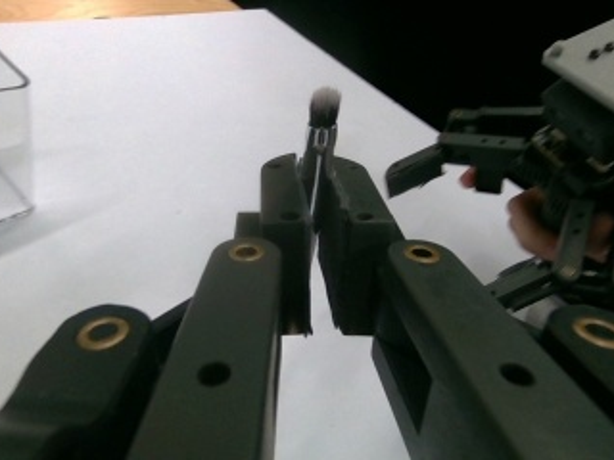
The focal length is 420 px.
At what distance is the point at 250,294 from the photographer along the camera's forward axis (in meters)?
0.07

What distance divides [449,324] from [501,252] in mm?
406

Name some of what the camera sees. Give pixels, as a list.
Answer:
- makeup brush (321, 119)

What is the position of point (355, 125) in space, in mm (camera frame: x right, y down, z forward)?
(56, -120, 483)

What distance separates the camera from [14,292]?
206 mm

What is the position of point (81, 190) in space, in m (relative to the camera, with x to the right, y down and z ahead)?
(-0.150, -0.026, 0.268)

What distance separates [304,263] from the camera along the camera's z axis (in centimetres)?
9.0

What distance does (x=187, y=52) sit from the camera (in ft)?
1.46

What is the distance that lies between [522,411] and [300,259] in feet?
0.17

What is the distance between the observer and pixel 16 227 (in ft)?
0.76

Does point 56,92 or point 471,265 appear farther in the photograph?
point 471,265

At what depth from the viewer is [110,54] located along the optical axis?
387 millimetres

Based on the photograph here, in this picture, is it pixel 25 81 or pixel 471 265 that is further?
pixel 471 265

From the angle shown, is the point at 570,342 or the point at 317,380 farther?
the point at 317,380

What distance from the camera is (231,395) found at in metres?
0.05

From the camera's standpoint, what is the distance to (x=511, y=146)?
0.818 feet

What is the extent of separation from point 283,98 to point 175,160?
17.8 cm

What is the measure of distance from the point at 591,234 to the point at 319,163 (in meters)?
0.18
